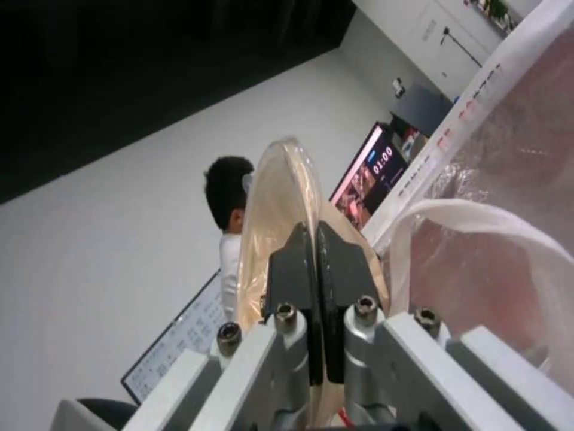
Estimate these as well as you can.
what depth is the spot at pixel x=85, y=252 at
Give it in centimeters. 216.8cm
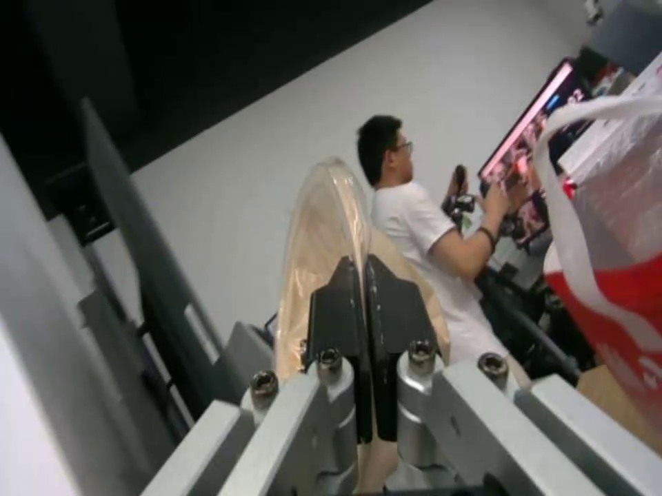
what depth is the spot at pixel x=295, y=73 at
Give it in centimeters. 314.9cm
